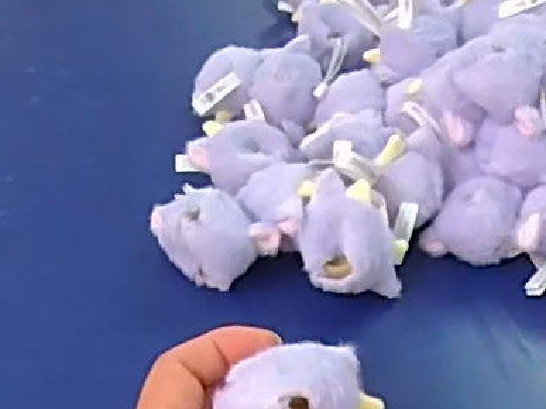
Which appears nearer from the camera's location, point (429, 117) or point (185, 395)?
point (185, 395)

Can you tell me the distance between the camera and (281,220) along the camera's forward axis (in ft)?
1.542

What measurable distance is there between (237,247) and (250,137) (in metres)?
0.095

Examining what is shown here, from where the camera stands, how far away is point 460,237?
48.3cm

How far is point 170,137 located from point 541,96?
24.1 cm

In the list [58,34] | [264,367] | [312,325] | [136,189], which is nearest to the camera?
[264,367]

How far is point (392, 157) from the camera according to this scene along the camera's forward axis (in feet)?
1.607

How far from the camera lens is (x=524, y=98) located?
0.474 m

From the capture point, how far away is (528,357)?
0.445m

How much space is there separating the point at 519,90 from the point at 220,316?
0.211 metres

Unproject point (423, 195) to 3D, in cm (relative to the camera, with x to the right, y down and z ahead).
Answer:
(8.9, -0.5, 49.0)

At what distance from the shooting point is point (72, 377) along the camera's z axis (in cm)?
42.9

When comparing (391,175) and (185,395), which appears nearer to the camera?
(185,395)

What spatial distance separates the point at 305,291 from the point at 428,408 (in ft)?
0.313

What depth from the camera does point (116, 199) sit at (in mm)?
519

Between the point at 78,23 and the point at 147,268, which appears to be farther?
the point at 78,23

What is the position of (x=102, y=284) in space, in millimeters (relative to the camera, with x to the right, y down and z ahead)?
(-96, 45, 473)

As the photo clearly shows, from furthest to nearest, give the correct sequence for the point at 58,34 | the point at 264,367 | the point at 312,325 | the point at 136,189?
the point at 58,34 → the point at 136,189 → the point at 312,325 → the point at 264,367

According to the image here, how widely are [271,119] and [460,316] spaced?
19.1 centimetres

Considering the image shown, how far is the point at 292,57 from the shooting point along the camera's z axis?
1.890 ft

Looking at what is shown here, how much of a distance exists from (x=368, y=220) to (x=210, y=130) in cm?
13.4

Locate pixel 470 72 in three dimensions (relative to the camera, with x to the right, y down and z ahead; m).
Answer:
(0.115, -0.077, 0.484)

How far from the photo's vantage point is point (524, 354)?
0.447 meters
